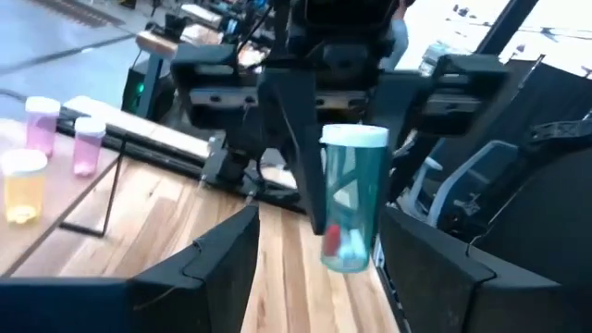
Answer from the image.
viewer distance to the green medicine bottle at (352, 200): 124 mm
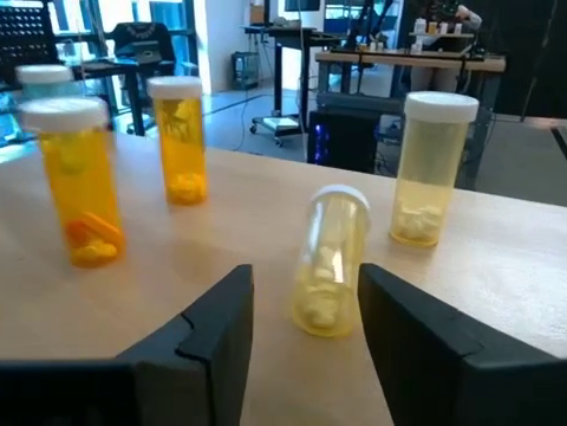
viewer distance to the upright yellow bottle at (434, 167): 156 mm
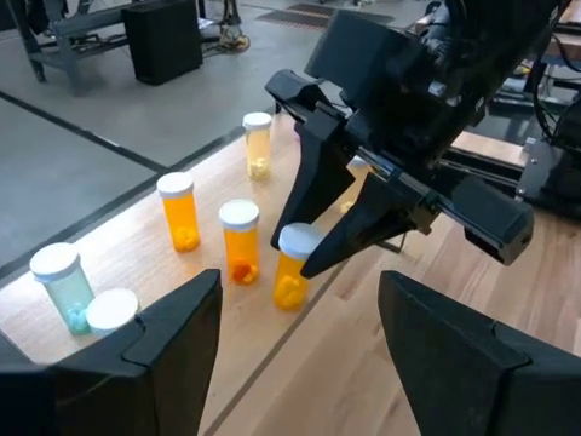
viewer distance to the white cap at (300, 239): 243 mm
